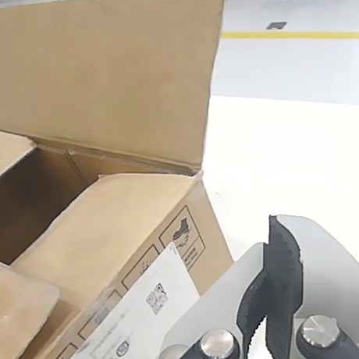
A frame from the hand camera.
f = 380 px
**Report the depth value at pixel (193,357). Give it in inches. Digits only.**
3.1

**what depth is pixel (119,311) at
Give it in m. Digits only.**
0.240

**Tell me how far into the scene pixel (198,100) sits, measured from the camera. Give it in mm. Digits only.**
281

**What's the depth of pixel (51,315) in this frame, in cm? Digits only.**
22.4

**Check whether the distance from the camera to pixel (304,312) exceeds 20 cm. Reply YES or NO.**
NO.

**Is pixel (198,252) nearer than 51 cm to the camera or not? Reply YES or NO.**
YES.

